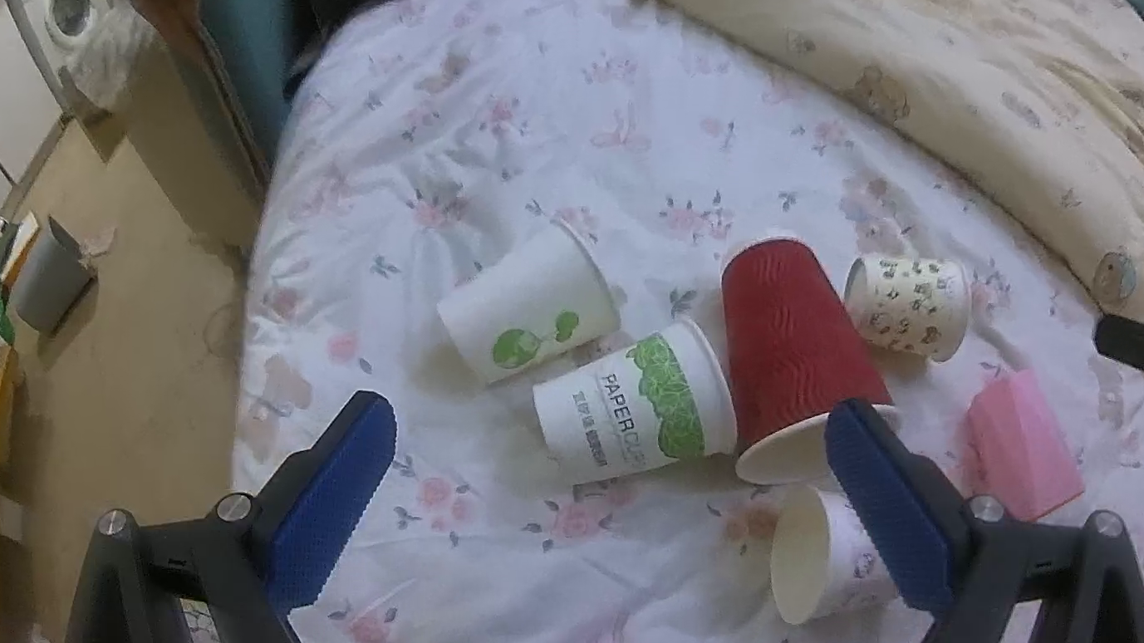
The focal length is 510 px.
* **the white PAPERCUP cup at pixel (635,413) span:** 85 mm
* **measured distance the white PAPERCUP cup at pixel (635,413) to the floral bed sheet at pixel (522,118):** 283 mm
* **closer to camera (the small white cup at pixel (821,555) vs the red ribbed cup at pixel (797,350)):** the small white cup
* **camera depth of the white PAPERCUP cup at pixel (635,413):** 217 mm
